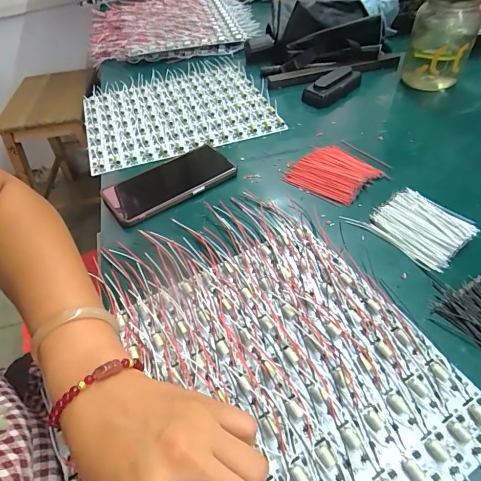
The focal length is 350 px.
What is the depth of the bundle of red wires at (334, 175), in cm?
43.7
